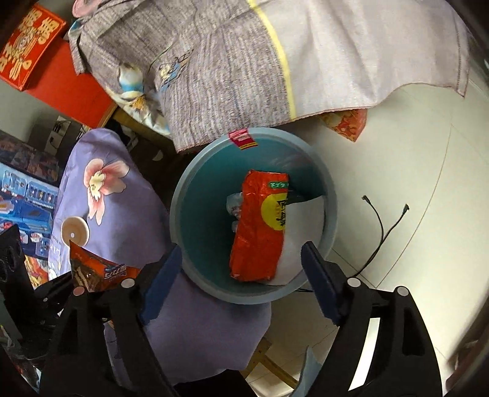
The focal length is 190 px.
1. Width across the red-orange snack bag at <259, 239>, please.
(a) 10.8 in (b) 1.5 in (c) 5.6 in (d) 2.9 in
d
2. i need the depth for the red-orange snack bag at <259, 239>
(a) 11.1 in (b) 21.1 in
a
